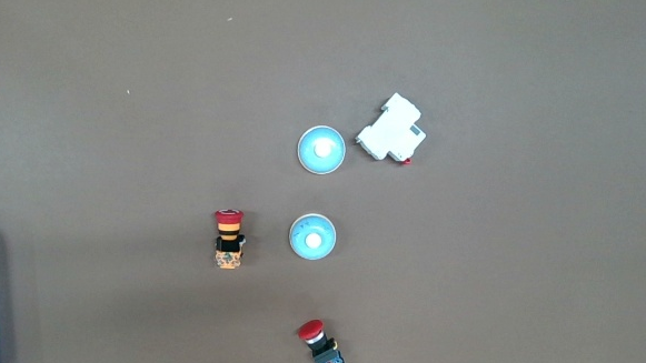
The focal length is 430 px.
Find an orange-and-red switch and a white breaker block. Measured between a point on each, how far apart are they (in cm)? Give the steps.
Orange-and-red switch: at (227, 238), depth: about 57.8 cm
White breaker block: at (393, 130), depth: about 54.6 cm
Gap in the image plane: about 25.5 cm
Depth gap = 57.8 - 54.6 = 3.2 cm
Straight-line distance = sqrt(gap in the image plane^2 + depth gap^2) = sqrt(25.5^2 + 3.2^2) = 25.7 cm
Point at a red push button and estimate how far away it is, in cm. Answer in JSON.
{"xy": [321, 349], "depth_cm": 60.0}
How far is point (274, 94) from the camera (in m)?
0.576
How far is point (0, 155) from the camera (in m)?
0.594
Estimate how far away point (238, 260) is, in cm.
58.4
